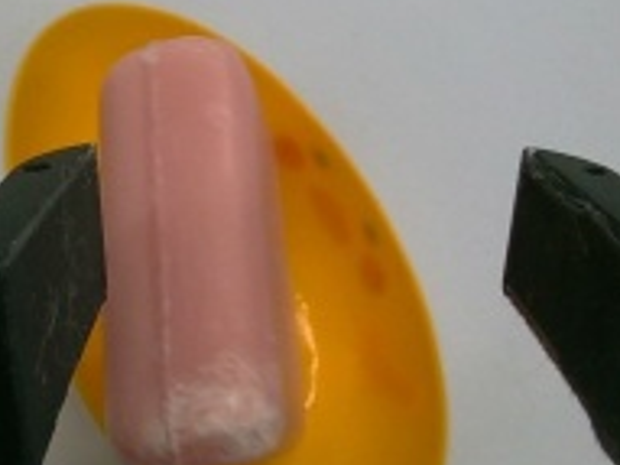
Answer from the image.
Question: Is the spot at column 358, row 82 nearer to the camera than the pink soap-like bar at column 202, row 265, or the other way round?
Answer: Between the spot at column 358, row 82 and the pink soap-like bar at column 202, row 265, the nearer to the camera turns out to be the pink soap-like bar at column 202, row 265.

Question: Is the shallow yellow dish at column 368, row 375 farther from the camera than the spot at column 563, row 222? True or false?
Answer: True

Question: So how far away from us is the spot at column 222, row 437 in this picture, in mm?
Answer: Seen from the camera, the spot at column 222, row 437 lies at a depth of 108mm.

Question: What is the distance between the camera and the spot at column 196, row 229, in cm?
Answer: From the viewpoint of this photo, the spot at column 196, row 229 is 11.8cm away.

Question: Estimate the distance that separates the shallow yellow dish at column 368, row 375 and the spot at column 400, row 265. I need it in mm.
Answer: In the real scene, the shallow yellow dish at column 368, row 375 and the spot at column 400, row 265 are separated by 27mm, point to point.

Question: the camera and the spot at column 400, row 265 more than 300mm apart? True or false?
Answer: False

